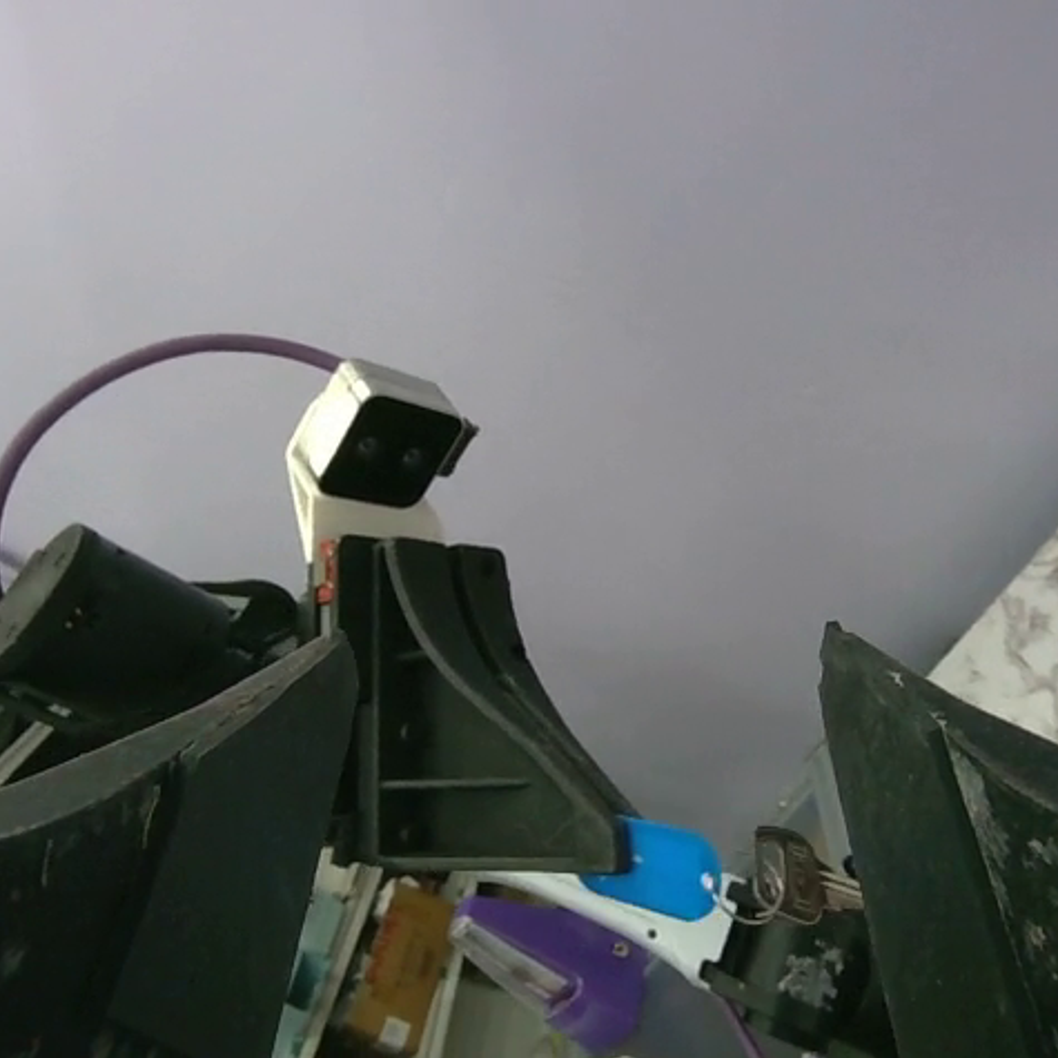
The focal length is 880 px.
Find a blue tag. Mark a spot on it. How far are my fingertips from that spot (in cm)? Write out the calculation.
Where the fingertips would meet: at (585, 655), depth ≈ 14.9 cm
Blue tag: at (676, 878), depth ≈ 21.6 cm
Forward = object depth − fingertip depth = 21.6 − 14.9 = 6.7 cm
Right of the fingertips ≈ 2.0 cm
Down from the fingertips ≈ 6.4 cm
Distance = √(forward² + right² + down²) = √(6.7² + 2.0² + 6.4²) = 9.5 cm
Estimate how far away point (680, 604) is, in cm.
75.9
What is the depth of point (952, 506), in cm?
70.2
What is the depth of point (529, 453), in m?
0.701
